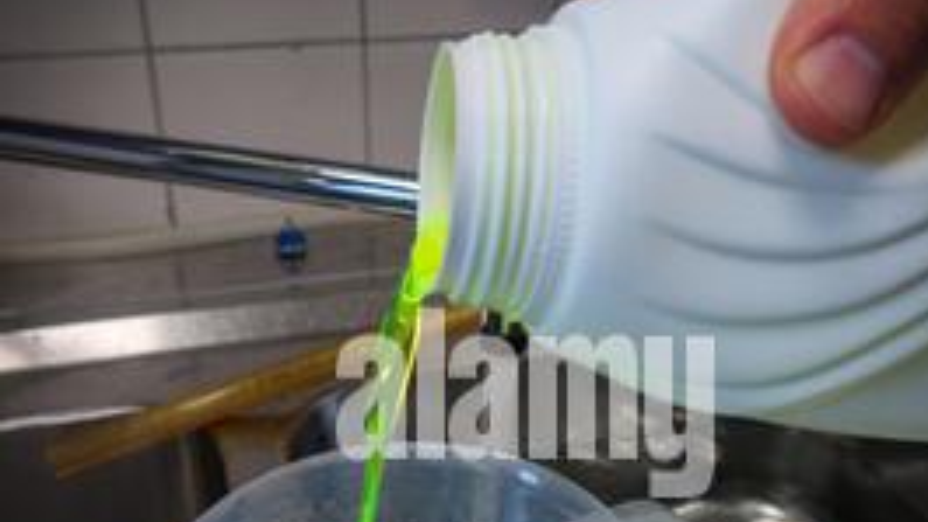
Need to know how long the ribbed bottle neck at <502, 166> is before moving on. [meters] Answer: 0.059m
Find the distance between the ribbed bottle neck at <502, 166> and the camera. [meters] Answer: 0.302m
